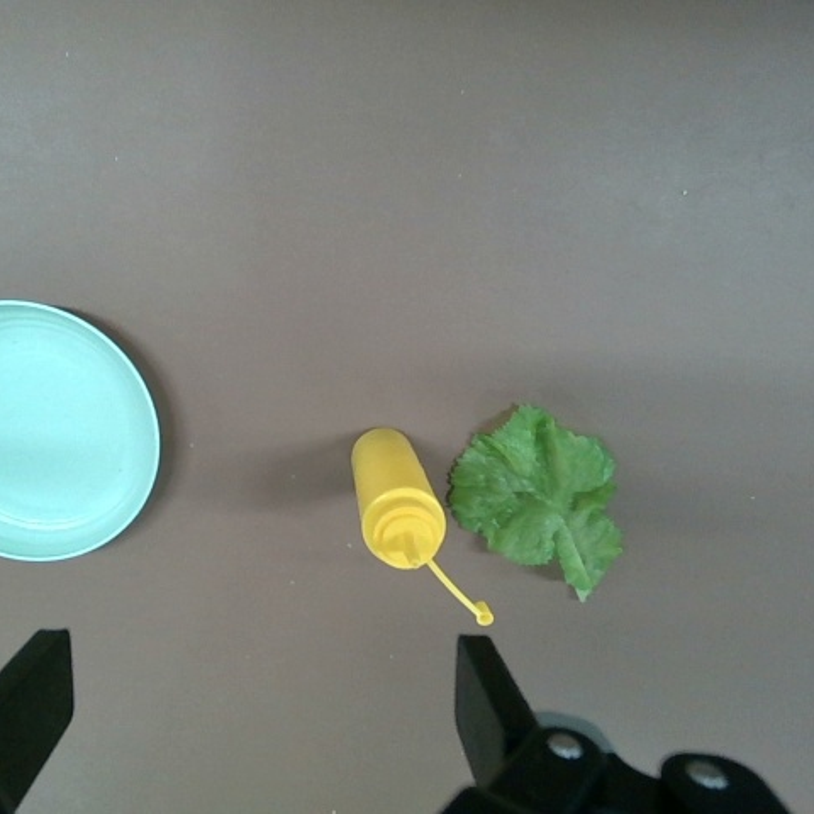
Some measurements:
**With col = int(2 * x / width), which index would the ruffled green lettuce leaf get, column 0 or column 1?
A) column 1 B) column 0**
A) column 1

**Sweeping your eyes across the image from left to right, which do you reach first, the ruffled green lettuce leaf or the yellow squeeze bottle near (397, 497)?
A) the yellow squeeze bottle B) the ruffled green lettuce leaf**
A) the yellow squeeze bottle

